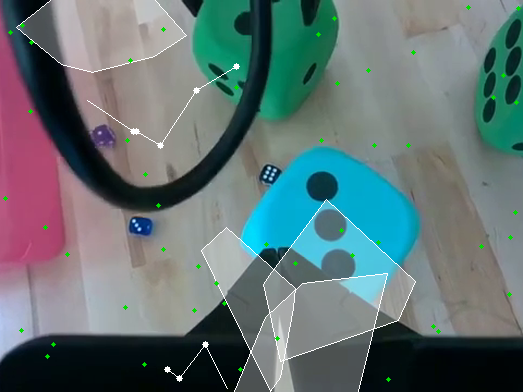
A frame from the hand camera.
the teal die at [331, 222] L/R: Right
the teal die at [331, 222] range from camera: 18.7 centimeters
